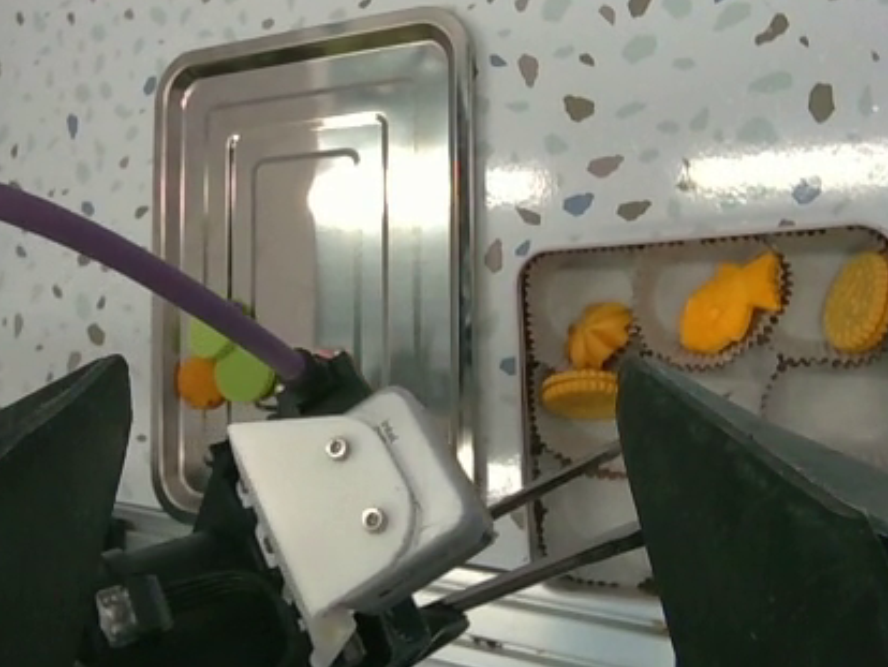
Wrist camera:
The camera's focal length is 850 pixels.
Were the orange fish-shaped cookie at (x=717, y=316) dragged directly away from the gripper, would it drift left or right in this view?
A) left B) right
B
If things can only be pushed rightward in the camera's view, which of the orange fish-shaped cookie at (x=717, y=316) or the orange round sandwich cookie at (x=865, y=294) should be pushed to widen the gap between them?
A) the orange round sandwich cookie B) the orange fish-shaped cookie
A
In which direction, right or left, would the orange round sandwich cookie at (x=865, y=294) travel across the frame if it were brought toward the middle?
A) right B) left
B
